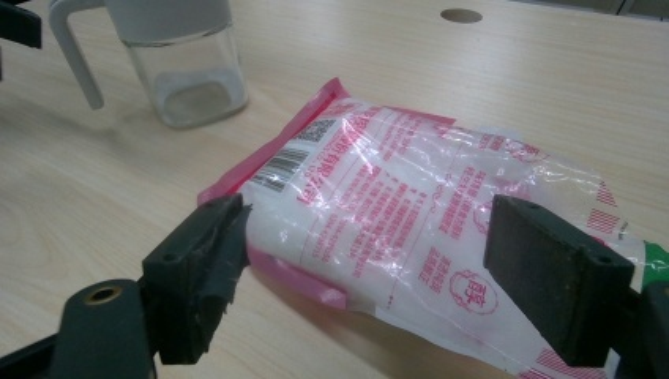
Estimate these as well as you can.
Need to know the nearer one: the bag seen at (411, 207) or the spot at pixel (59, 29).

The bag seen at (411, 207).

